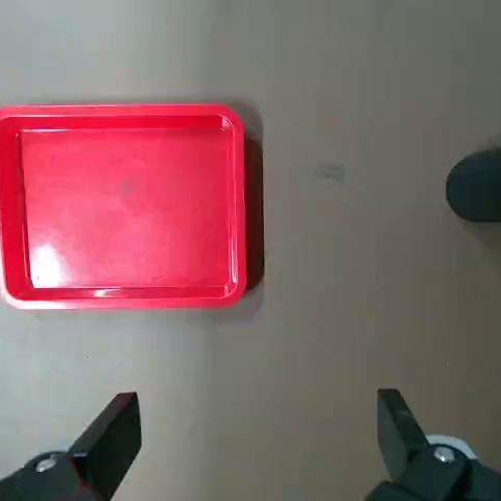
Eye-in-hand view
For the fingertips to be even with the black vase, the arm must advance 11in.
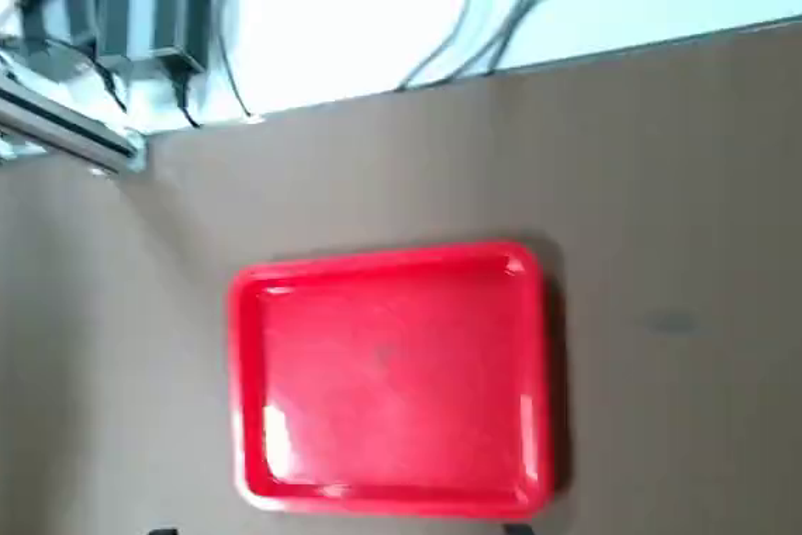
For the fingertips to be even with the red tray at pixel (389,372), the arm must advance 17in.
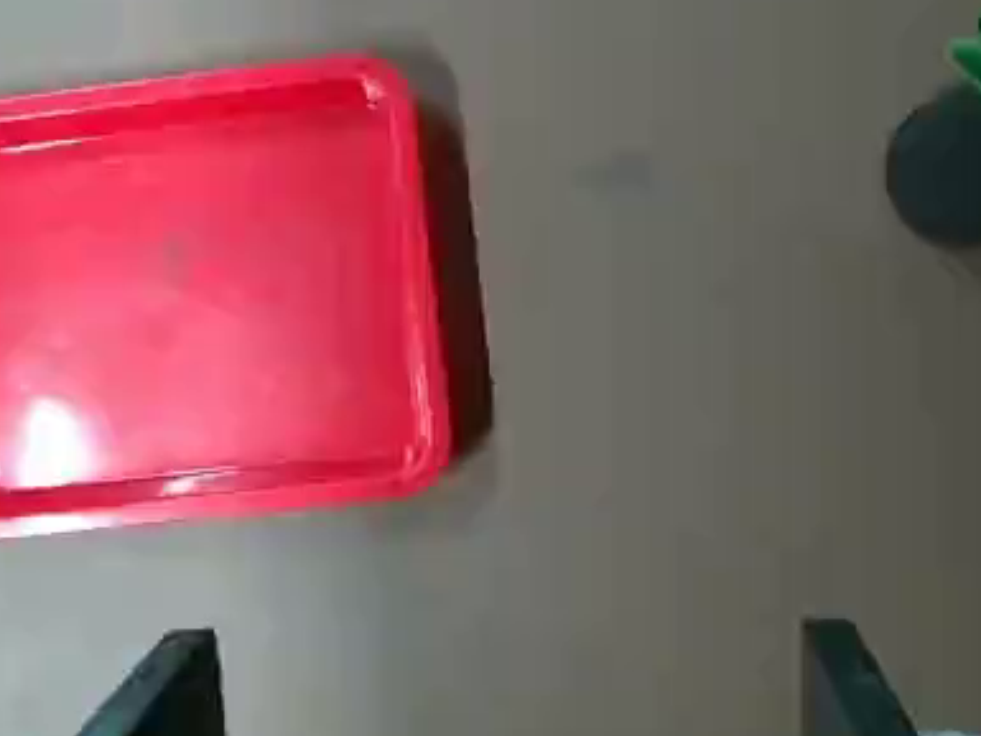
For the fingertips to be even with the black vase, the arm must advance 14in.
